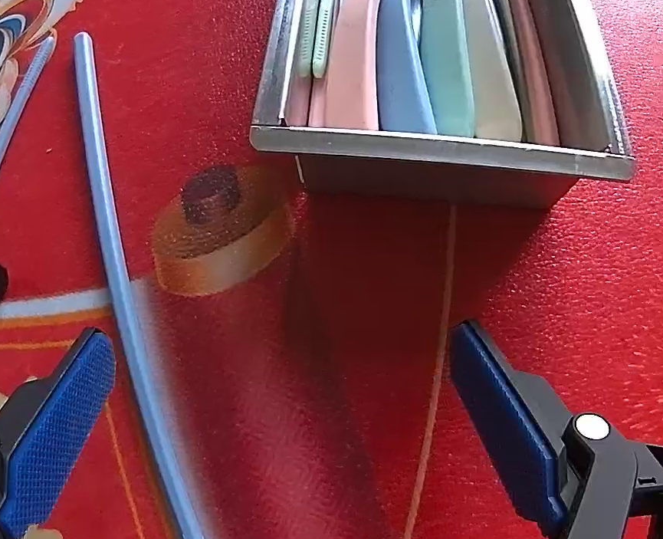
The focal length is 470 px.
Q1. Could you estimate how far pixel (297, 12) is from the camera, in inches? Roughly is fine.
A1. 5 in

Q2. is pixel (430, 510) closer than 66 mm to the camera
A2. no

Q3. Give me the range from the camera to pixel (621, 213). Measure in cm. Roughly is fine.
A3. 14 cm

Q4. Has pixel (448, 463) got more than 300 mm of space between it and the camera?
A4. no

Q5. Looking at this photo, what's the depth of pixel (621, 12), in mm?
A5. 161 mm

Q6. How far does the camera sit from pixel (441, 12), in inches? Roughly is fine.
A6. 5 in

